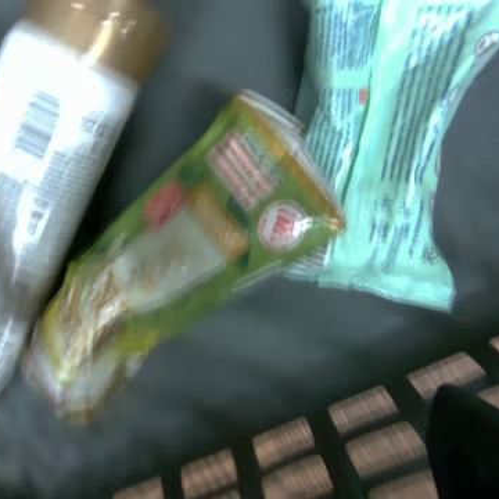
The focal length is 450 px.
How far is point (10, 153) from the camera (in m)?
0.154
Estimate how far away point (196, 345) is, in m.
0.213
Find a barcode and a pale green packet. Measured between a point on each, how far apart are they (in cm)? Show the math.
Barcode: pixel (40, 115), depth ≈ 14.9 cm
Pale green packet: pixel (441, 36), depth ≈ 15.2 cm
Difference in the image plane ≈ 13.8 cm
Depth difference = 15.2 − 14.9 = 0.3 cm
Straight-line distance = √(difference in the image plane² + depth difference²) = √(13.8² + 0.3²) = 13.8 cm
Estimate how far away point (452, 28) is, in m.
0.150
